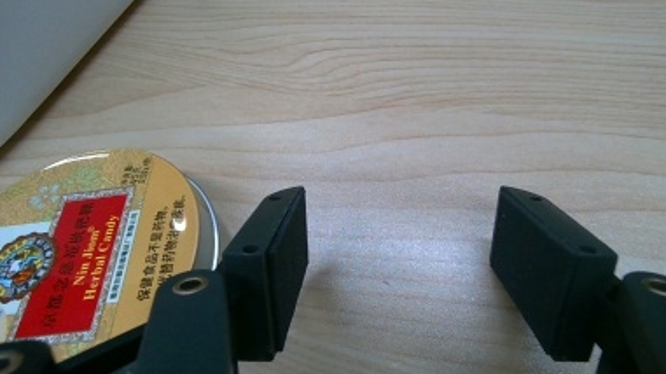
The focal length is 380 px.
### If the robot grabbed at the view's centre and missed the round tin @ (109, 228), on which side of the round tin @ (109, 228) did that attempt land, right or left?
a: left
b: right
b: right

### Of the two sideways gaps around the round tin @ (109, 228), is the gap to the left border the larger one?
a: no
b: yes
a: no

